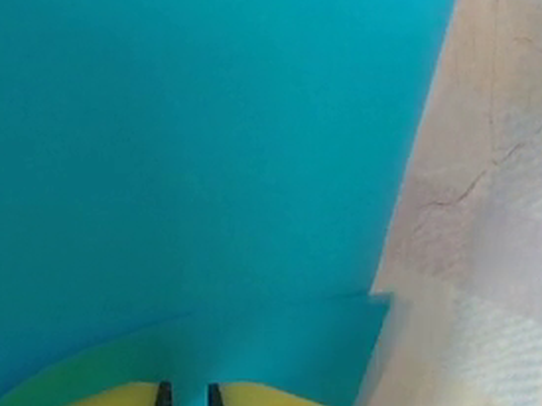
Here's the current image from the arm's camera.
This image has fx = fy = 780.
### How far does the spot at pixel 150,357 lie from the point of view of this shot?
9.1 centimeters

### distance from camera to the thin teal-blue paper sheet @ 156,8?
7.2 centimeters

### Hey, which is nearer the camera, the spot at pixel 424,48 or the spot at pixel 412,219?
the spot at pixel 424,48

